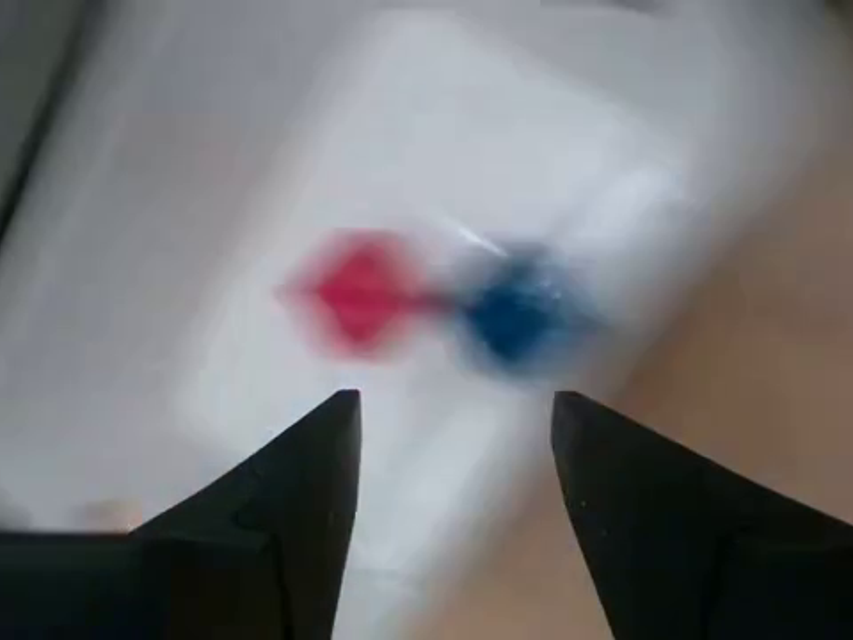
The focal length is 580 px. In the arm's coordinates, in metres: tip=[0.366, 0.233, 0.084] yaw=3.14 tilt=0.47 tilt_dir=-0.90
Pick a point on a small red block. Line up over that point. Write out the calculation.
Small red block: at (354, 296)
Where the gripper would land: (515, 385)
Gap right in the picture ~ -0.058 m
Gap up in the picture ~ 0.032 m
Picture right, in the arm's axes = (cos(yaw), sin(yaw)) = (cos(3.14), sin(3.14)) = (-1.000, 0.002)
Picture up, in the arm's axes = (-sin(yaw), cos(yaw)) = (-0.002, -1.000)
Move = gap right * picture right + gap up * picture up = -0.058 * (-1.000, 0.002) + 0.032 * (-0.002, -1.000) = (0.058, -0.032) m
Target = tip + move = (0.366, 0.233) + (0.058, -0.032) = (0.424, 0.201) m
Length of the move = sqrt(0.058**2 + (-0.032)**2) = 0.066 m
Lined up before moving (within 0.02 m)? 0.066 >= 0.02, so no
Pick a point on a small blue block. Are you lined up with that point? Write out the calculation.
Small blue block: at (519, 310)
Where the gripper would land: (515, 385)
Gap right in the picture ~ 0.002 m
Gap up in the picture ~ 0.025 m
Picture right, in the arm's axes = (cos(yaw), sin(yaw)) = (cos(3.14), sin(3.14)) = (-1.000, 0.002)
Picture up, in the arm's axes = (-sin(yaw), cos(yaw)) = (-0.002, -1.000)
Move = gap right * picture right + gap up * picture up = 0.002 * (-1.000, 0.002) + 0.025 * (-0.002, -1.000) = (-0.002, -0.025) m
Target = tip + move = (0.366, 0.233) + (-0.002, -0.025) = (0.364, 0.208) m
Length of the move = sqrt((-0.002)**2 + (-0.025)**2) = 0.025 m
Lined up (within 0.02 m)? 0.025 >= 0.02, so no
